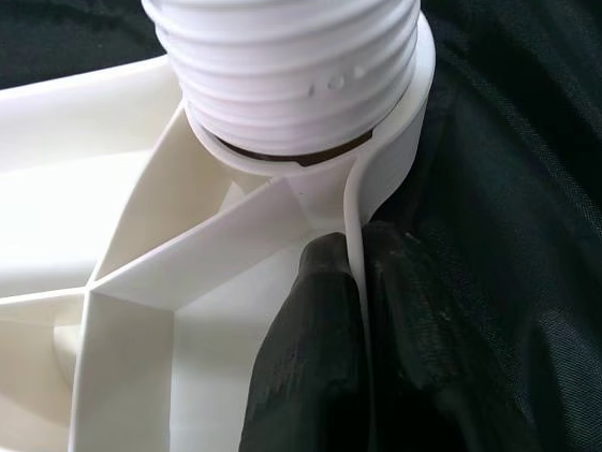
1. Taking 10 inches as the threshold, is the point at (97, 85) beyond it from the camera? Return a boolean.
False
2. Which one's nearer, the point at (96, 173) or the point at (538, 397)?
In the comparison between the point at (96, 173) and the point at (538, 397), the closer to the camera is the point at (538, 397).
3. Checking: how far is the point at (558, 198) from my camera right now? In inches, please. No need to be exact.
The point at (558, 198) sits 4 inches from the camera.
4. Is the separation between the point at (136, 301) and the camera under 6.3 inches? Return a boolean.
True
